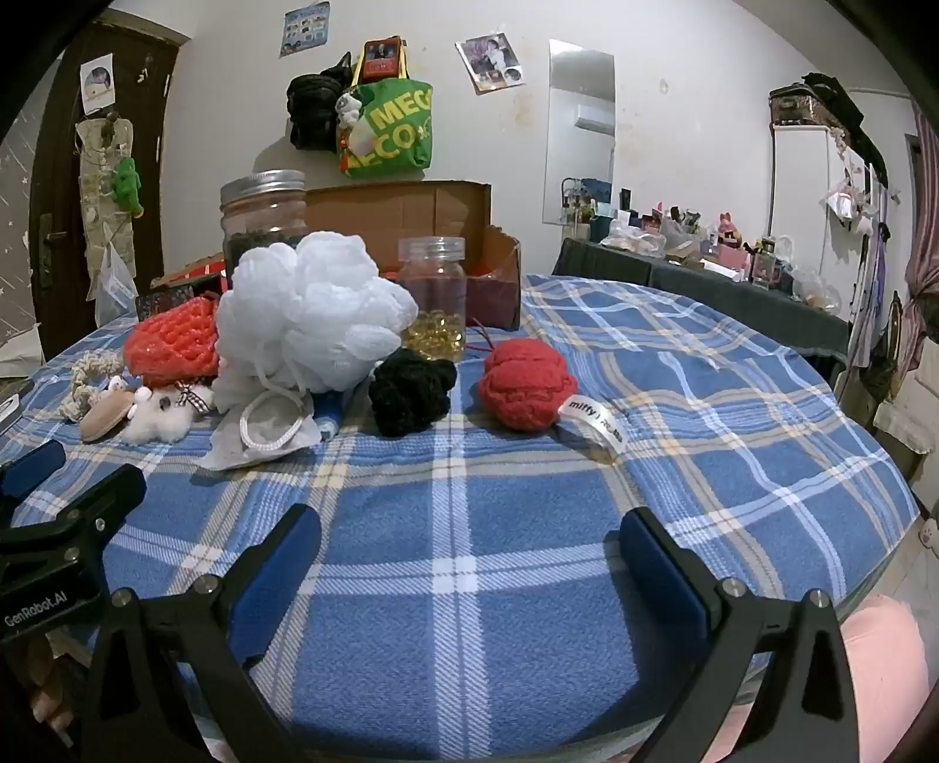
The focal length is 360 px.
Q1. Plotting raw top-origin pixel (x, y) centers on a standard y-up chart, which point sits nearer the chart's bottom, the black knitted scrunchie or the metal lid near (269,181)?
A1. the metal lid

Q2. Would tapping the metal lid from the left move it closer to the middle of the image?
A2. yes

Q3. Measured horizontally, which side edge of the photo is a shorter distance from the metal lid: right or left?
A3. left

